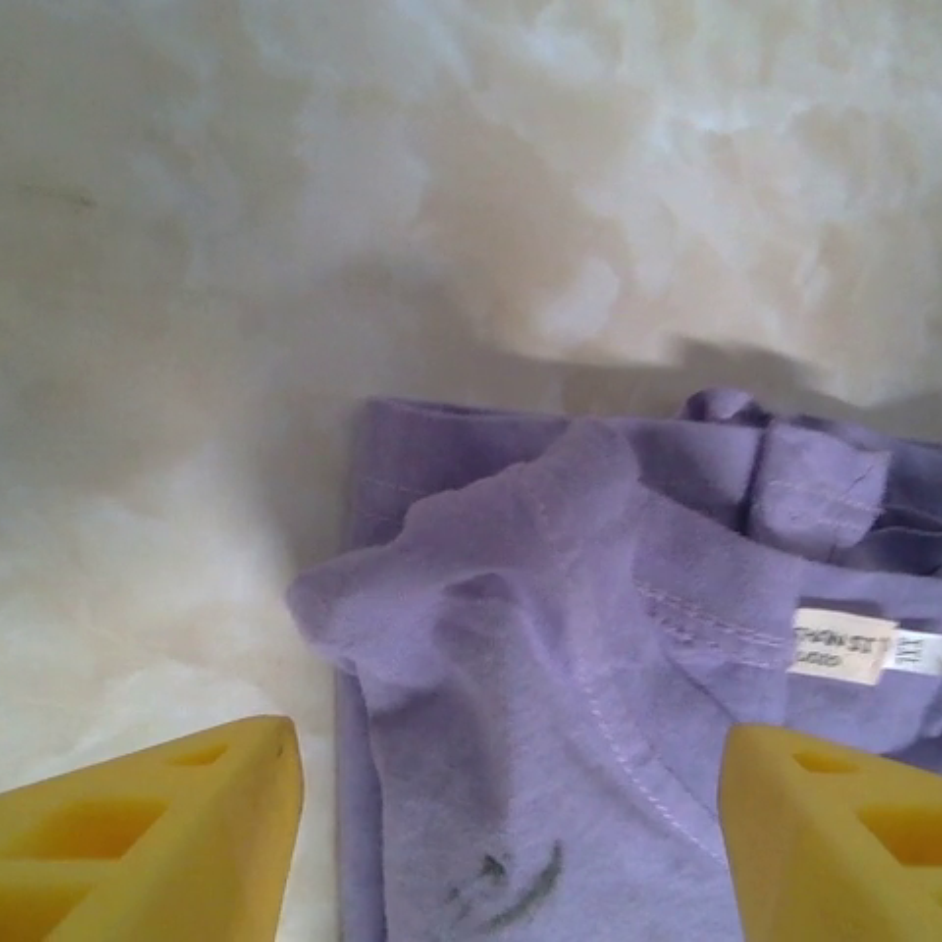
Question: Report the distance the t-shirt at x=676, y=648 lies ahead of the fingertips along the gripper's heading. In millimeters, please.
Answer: About 53mm, forward only.

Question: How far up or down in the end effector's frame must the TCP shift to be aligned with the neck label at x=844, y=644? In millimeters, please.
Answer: It's 40mm down in the gripper's frame.

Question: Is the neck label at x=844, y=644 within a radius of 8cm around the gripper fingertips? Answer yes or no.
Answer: no

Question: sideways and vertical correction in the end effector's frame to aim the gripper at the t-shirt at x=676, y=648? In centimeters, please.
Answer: Go 3.2cm to the right and 2.5cm down.

